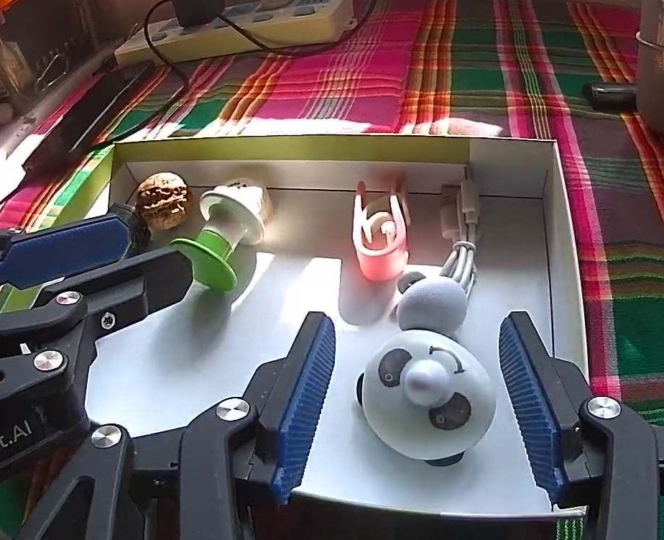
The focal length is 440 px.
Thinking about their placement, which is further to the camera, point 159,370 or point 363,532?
point 159,370

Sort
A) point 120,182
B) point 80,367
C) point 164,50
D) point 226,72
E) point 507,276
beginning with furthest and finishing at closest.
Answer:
point 164,50 → point 226,72 → point 120,182 → point 507,276 → point 80,367

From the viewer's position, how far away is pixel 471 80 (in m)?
0.27

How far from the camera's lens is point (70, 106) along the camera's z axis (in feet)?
1.30

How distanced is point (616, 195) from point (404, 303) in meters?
0.13

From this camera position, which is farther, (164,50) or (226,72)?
(164,50)

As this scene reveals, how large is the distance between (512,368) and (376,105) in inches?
8.37

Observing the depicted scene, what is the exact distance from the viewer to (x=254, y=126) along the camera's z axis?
275mm

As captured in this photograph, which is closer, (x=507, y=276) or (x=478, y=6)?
(x=507, y=276)

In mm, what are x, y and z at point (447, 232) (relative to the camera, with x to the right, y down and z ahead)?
(49, -16, 183)

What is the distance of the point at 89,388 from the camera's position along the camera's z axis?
7.06 inches

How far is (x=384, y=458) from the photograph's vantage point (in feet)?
0.46

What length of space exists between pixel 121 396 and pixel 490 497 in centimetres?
15.1

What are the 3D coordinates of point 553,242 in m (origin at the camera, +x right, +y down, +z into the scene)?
(0.089, -0.010, 0.162)

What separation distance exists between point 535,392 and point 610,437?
21 millimetres

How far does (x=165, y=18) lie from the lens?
0.49 m

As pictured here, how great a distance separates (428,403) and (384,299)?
57 millimetres

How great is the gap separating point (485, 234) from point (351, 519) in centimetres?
12.9

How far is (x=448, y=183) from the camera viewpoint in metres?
0.19

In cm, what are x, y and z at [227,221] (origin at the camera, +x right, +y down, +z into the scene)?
(-4.6, -2.0, 19.0)

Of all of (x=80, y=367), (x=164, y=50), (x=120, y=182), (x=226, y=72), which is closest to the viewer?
(x=80, y=367)

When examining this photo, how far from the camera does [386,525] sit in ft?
0.41

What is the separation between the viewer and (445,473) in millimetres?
132
